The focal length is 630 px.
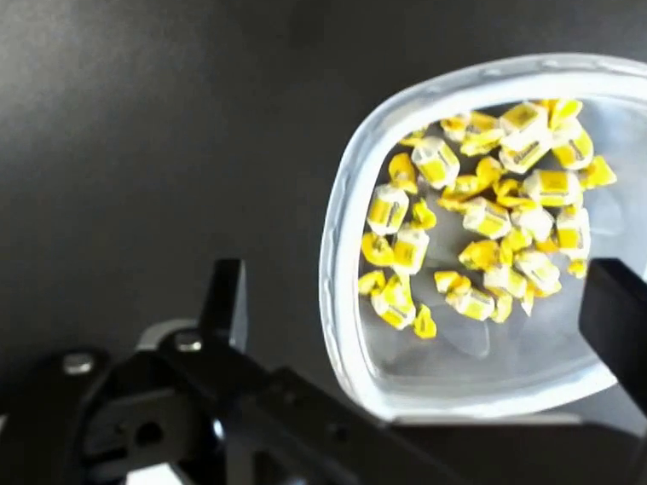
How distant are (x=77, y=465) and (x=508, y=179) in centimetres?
28.6

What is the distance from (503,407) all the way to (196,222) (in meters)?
0.21

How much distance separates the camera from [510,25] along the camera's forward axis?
297mm

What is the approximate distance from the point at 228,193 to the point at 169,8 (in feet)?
0.29

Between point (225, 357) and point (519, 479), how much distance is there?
2.07 inches

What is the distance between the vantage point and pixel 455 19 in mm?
289

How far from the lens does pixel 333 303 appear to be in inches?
13.06

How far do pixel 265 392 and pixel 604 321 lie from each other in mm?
95

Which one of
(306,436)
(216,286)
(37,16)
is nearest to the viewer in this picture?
(306,436)

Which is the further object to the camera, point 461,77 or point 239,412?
point 461,77

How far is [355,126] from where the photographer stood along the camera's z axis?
0.30 metres

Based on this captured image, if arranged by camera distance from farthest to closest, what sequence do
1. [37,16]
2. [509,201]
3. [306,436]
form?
[509,201] → [37,16] → [306,436]

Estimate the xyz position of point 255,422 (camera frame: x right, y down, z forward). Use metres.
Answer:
(-0.010, 0.025, 0.088)

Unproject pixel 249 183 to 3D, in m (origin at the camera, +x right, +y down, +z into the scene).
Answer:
(-0.036, -0.029, 0.302)

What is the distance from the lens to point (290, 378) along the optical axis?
3.87 inches

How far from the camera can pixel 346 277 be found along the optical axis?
322mm

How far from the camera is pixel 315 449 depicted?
83mm

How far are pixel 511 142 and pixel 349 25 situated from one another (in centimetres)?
10.0

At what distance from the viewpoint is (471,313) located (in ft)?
1.19

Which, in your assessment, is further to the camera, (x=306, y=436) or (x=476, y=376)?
(x=476, y=376)

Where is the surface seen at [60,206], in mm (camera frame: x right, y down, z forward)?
(-122, -17, 285)

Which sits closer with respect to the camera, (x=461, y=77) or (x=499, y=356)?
(x=461, y=77)

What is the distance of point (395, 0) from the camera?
27.9cm
